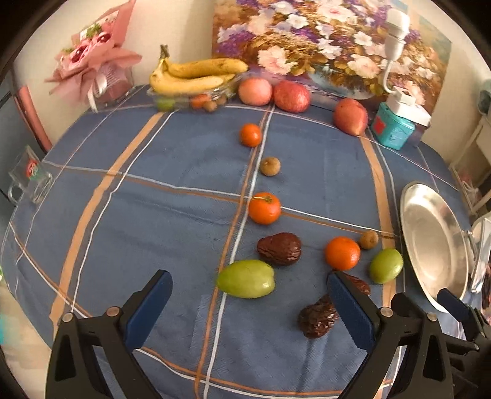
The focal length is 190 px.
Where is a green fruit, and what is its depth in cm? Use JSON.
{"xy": [246, 279], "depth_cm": 15.7}
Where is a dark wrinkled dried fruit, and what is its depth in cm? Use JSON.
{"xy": [282, 248], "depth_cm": 17.9}
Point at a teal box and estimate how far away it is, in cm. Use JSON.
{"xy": [391, 129], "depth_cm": 28.4}
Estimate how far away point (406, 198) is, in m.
0.23
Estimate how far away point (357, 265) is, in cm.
19.4
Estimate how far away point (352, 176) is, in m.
0.26
